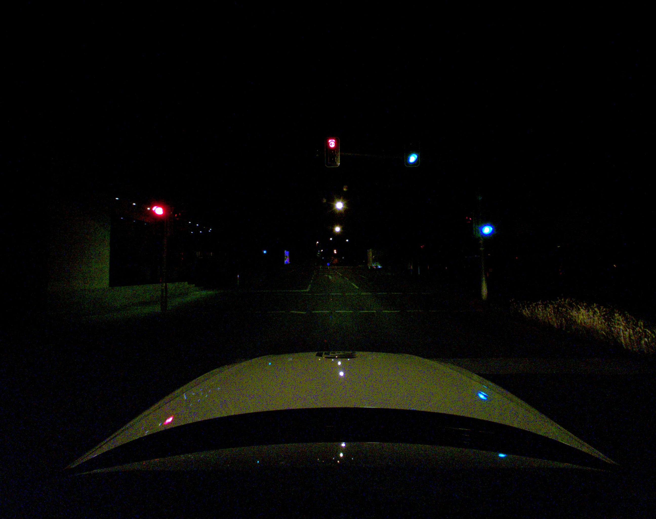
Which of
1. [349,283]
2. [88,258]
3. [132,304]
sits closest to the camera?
[88,258]

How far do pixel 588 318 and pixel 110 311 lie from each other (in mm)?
11987

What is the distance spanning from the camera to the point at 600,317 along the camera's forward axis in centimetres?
502

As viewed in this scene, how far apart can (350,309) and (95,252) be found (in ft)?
24.6

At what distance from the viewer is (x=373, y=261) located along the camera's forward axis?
31.6 metres

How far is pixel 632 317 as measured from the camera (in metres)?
4.66

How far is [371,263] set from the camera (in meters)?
32.7

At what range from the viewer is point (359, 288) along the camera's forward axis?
13.2 metres

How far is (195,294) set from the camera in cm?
1083

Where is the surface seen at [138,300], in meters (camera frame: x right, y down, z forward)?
(-6.61, 1.42, 8.37)

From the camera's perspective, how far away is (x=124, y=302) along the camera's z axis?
780 centimetres

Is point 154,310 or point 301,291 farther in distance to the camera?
point 301,291

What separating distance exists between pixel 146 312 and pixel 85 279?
5.48 feet

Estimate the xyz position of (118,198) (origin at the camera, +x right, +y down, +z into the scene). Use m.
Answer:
(-5.80, -1.60, 6.64)

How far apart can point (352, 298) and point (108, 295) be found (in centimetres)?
788

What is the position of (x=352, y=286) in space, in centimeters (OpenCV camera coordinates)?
(118, 165, 1446)

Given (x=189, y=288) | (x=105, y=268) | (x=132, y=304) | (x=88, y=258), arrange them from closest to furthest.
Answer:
(x=88, y=258) < (x=105, y=268) < (x=132, y=304) < (x=189, y=288)

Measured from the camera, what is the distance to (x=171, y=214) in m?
7.60

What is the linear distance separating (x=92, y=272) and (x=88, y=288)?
1.50ft

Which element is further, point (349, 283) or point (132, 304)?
point (349, 283)

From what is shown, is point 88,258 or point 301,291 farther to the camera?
point 301,291

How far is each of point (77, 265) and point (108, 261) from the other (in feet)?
2.85

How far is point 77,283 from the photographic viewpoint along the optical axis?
6446 millimetres
